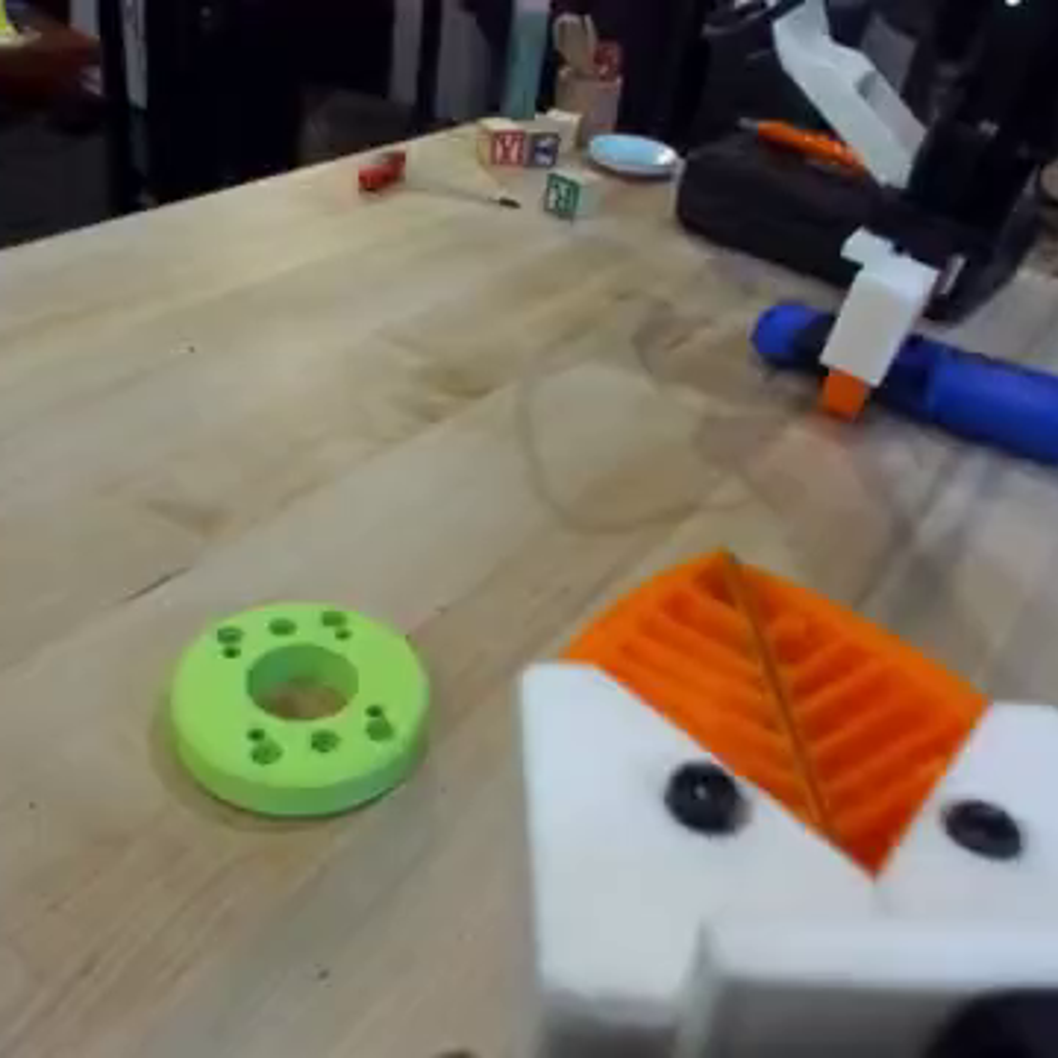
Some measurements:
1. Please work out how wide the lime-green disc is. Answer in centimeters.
8.6
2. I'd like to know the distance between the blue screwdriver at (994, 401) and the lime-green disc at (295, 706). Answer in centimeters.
42.9
